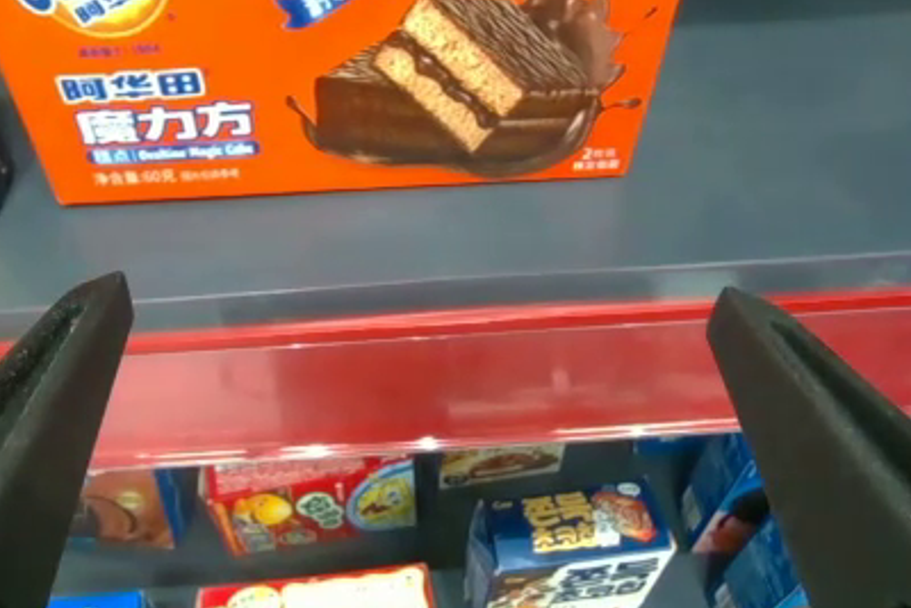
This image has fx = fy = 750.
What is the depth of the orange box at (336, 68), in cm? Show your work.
Physical size ≈ 17.4 cm
Edges: (3, 68), (657, 68)
Apparent size = 657 - 3 = 654 px
Distance = focal length × physical size / apparent size = 750 × 17.4 / 654 = 20.0 cm
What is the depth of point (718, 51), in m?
0.276
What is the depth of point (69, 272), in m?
0.215
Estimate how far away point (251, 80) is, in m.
0.201
